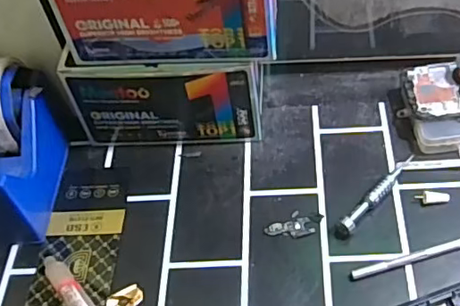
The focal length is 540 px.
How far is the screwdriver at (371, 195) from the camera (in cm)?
49.7
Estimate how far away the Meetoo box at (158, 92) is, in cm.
52.6
